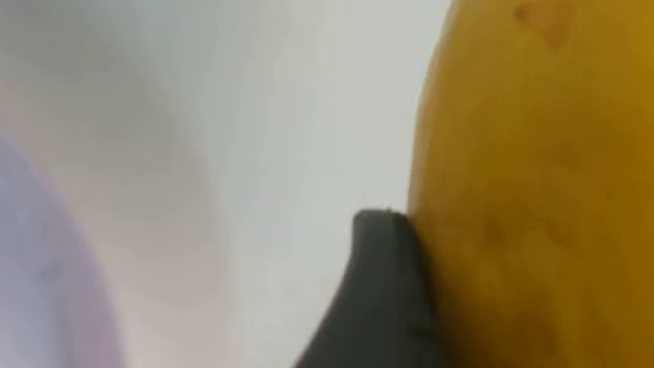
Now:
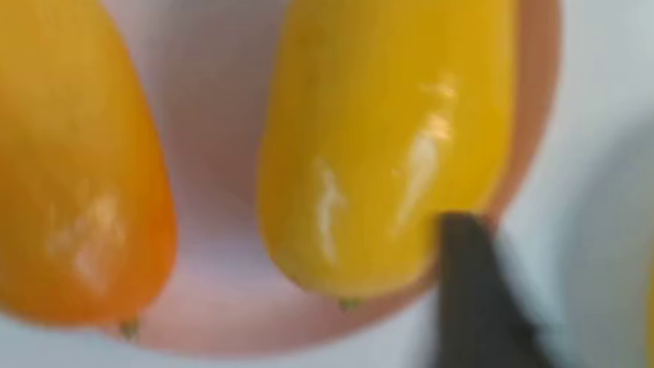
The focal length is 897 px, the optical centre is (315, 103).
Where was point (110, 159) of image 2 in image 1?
out of view
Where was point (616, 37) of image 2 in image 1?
[215, 330]
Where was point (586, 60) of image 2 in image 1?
[179, 362]
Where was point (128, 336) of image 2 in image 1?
out of view
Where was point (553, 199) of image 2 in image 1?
out of view
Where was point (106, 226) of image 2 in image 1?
out of view
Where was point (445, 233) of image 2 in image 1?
on the gripper
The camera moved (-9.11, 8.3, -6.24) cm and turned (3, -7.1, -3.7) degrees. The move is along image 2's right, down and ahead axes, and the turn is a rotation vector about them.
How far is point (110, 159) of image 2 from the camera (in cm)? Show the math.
In image 1: out of view, so can't triangulate
Depth: about 22.6 cm
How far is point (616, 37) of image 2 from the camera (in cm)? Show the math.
In image 1: (215, 330)
Lens distortion: small
With the camera's turn undone = (215, 330) rotated by (-3, 7.1, 3.7) degrees = (310, 375)
Shift in y = 375 - 37 = 338 px
Pixels from centre = 375 - 103 = 272 px
Depth = (focal length * move down - pixels from centre * move ahead) / shift = (897 * 8.3 - 272 * (-6.24)) / 338 = (7445.1 - (-1697.28)) / 338 = 9142.38 / 338 = 27.0 cm
